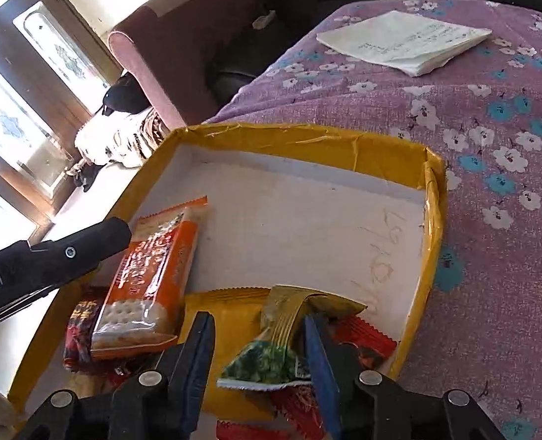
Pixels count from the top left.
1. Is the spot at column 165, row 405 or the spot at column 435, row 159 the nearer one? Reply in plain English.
The closer one is the spot at column 165, row 405.
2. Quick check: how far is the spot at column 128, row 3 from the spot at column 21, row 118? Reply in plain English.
Looks like 1.36 metres.
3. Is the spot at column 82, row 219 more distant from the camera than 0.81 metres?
yes
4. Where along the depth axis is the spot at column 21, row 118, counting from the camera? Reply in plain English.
About 1.90 metres from the camera.
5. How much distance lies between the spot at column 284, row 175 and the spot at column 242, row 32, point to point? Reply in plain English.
Somewhere around 1.31 metres.
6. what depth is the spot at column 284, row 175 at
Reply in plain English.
I'd say 0.22 metres.
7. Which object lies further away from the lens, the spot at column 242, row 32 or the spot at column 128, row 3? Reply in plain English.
The spot at column 128, row 3 is farther.
